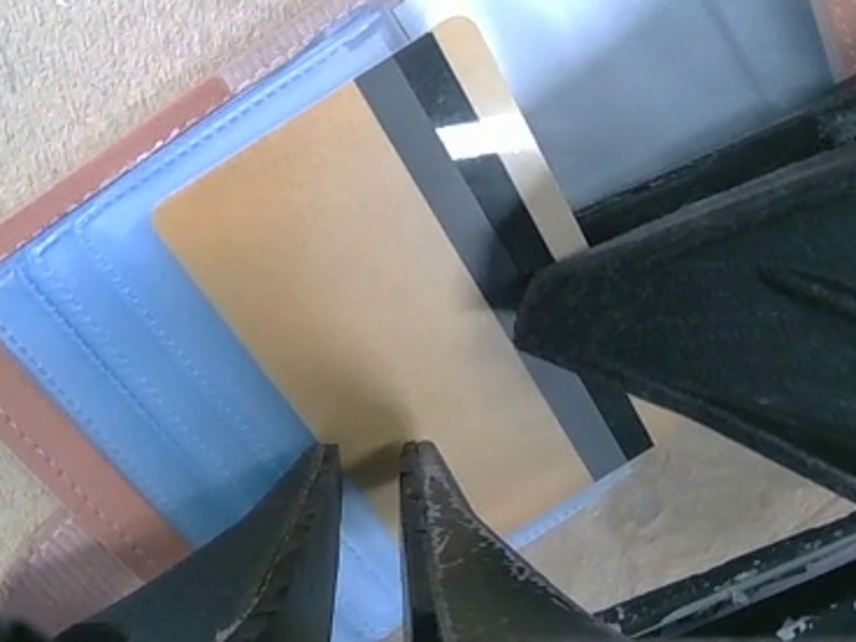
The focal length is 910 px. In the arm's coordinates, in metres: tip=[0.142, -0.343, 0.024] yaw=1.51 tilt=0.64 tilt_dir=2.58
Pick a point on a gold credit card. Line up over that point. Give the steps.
Gold credit card: at (338, 282)
Going straight down, the gripper lands at: (364, 456)
Error right in the picture ≈ -0.004 m
Error up in the picture ≈ 0.030 m
Picture right, in the arm's axes = (cos(yaw), sin(yaw)) = (cos(1.51), sin(1.51)) = (0.061, 0.998)
Picture up, in the arm's axes = (-sin(yaw), cos(yaw)) = (-0.998, 0.061)
Move = error right × picture right + error up × picture up = -0.004 × (0.061, 0.998) + 0.030 × (-0.998, 0.061) = (-0.030, -0.002) m
Target = tip + move = (0.142, -0.343) + (-0.030, -0.002) = (0.112, -0.345) m
Length of the move = √((-0.030)² + (-0.002)²) = 0.030 m
Lined up before the move (within 0.02 m)? 0.030 ≥ 0.02, so no
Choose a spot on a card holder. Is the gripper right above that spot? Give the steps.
Card holder: at (70, 326)
Going straight down, the gripper lands at: (364, 456)
Error right in the picture ≈ -0.044 m
Error up in the picture ≈ 0.025 m
Picture right, in the arm's axes = (cos(yaw), sin(yaw)) = (cos(1.51), sin(1.51)) = (0.061, 0.998)
Picture up, in the arm's axes = (-sin(yaw), cos(yaw)) = (-0.998, 0.061)
Move = error right × picture right + error up × picture up = -0.044 × (0.061, 0.998) + 0.025 × (-0.998, 0.061) = (-0.028, -0.042) m
Target = tip + move = (0.142, -0.343) + (-0.028, -0.042) = (0.114, -0.385) m
Length of the move = √((-0.028)² + (-0.042)²) = 0.050 m
Lined up (within 0.02 m)? 0.050 ≥ 0.02, so no
